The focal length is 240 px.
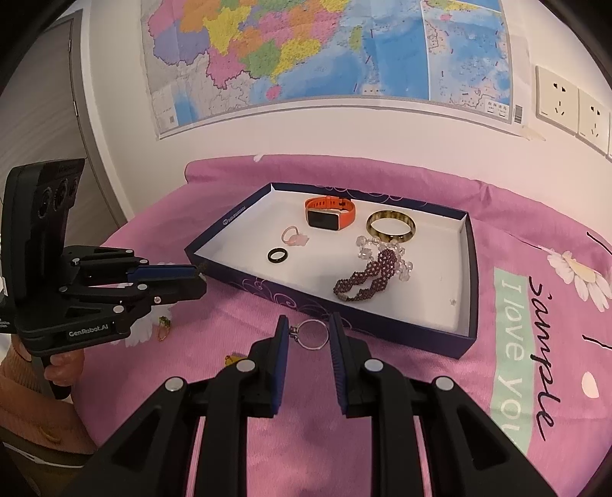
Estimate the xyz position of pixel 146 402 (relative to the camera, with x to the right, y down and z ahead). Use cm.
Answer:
(-5.2, 4.5, 5.3)

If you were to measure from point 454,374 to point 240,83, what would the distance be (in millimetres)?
570

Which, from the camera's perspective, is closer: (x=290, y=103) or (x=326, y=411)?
(x=326, y=411)

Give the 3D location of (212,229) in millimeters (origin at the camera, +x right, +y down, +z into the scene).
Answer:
(-121, -45, 281)

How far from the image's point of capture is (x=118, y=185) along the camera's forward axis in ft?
3.33

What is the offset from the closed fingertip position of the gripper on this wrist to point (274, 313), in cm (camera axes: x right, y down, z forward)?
(-3.1, 0.7, 7.8)

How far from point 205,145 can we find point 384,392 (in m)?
0.65

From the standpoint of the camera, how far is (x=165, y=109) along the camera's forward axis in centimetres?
49.8

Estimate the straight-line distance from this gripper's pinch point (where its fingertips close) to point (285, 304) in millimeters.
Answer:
81

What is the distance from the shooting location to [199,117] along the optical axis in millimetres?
470

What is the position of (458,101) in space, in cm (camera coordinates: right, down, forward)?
(22.0, -23.7, 22.5)

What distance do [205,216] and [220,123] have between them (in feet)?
0.88

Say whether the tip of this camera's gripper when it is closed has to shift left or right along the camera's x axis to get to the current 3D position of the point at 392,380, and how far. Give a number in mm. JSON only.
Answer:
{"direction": "right", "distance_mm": 27}

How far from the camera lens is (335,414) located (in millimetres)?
135

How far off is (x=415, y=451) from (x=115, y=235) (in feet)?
1.90

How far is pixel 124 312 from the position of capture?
10.0 centimetres

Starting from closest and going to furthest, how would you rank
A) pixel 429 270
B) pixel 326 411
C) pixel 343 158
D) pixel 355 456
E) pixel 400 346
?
pixel 355 456
pixel 326 411
pixel 400 346
pixel 429 270
pixel 343 158

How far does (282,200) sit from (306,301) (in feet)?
0.73

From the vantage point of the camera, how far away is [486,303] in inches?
6.97

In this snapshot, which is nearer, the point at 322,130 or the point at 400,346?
the point at 400,346

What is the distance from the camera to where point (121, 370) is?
6.48 inches

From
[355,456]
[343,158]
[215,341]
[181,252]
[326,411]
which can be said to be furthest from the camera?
[343,158]

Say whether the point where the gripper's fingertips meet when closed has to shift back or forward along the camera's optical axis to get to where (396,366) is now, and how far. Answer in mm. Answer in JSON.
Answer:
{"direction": "forward", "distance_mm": 25}

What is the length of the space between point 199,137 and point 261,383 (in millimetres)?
643

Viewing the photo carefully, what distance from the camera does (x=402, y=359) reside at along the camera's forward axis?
0.16 metres

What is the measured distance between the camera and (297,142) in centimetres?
40.9

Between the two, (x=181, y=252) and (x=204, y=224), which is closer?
(x=181, y=252)
